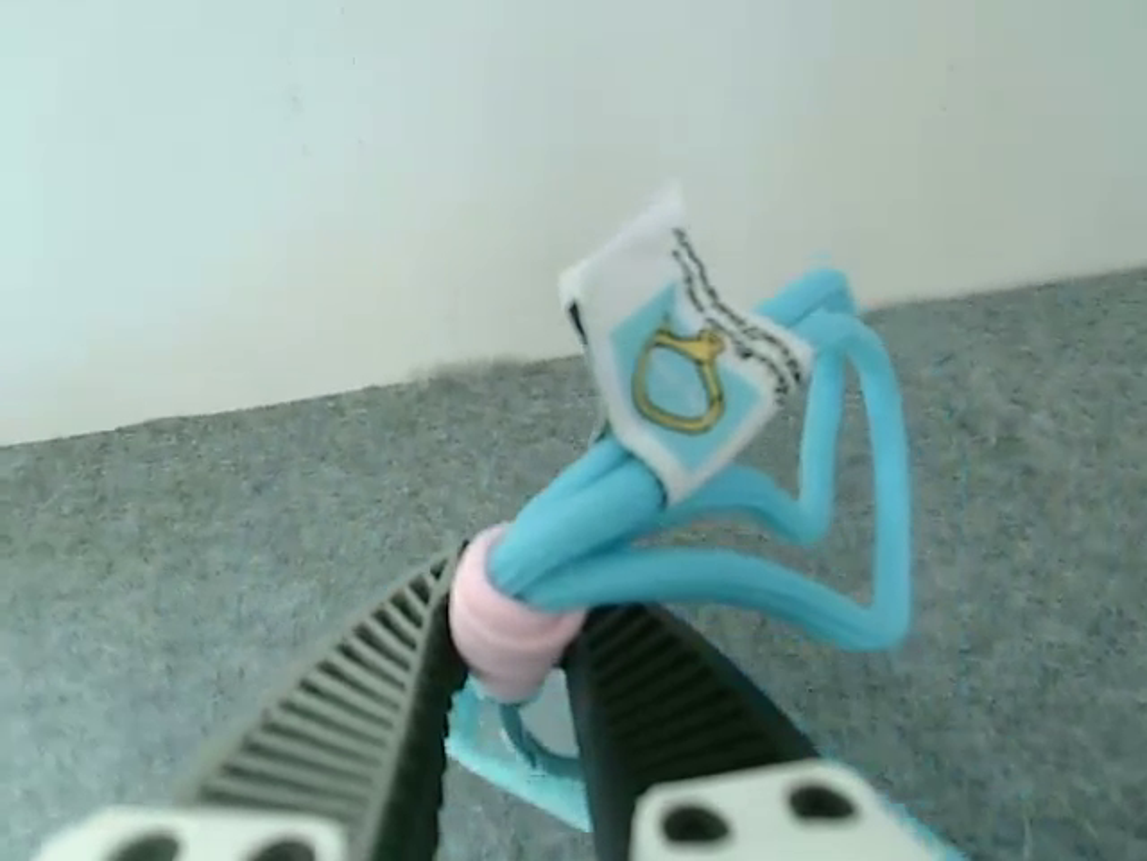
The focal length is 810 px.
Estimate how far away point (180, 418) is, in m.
0.410
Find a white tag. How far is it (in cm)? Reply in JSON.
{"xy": [690, 350], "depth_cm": 9.6}
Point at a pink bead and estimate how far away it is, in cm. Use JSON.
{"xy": [499, 628], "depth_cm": 10.3}
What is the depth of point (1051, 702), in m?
0.314
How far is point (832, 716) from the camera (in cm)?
31.4
